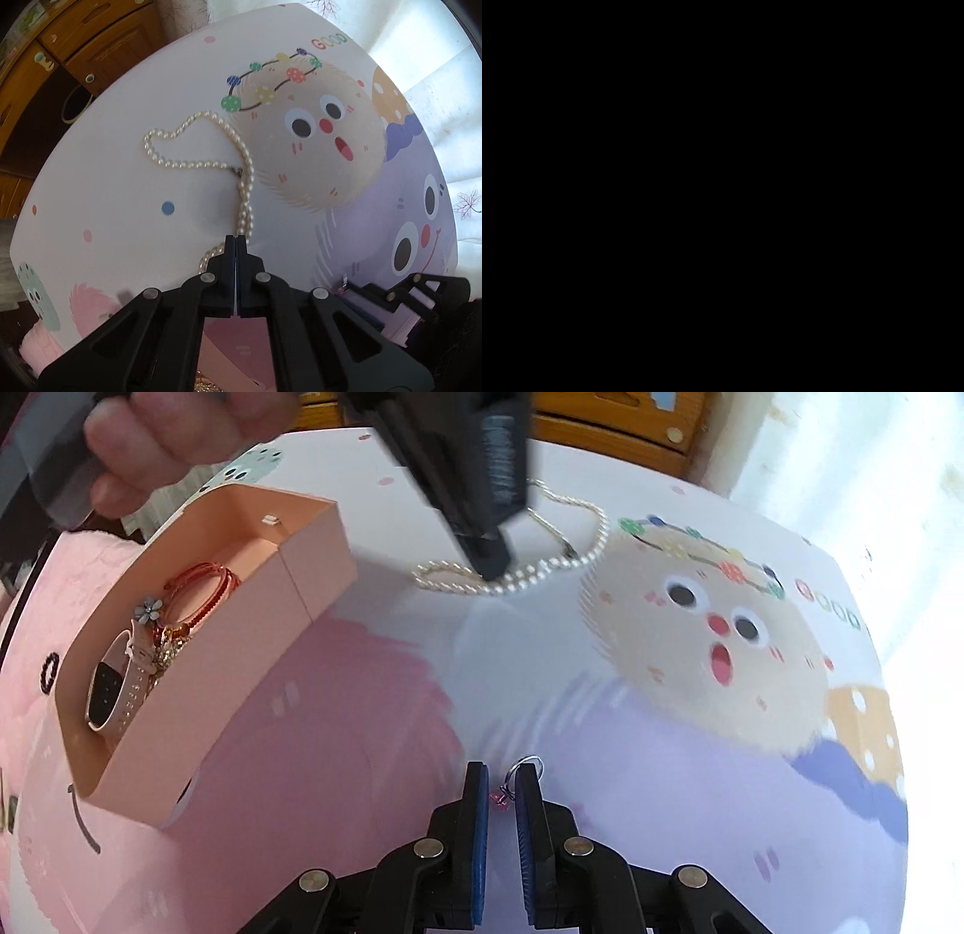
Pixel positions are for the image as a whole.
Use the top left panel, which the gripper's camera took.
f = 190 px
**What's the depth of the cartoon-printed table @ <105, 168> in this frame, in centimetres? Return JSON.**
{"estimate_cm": 13.4}

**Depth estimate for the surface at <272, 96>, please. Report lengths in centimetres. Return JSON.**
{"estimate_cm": 15.0}

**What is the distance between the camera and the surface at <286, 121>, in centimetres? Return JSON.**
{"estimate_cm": 14.8}

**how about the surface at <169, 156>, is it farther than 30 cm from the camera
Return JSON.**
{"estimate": false}

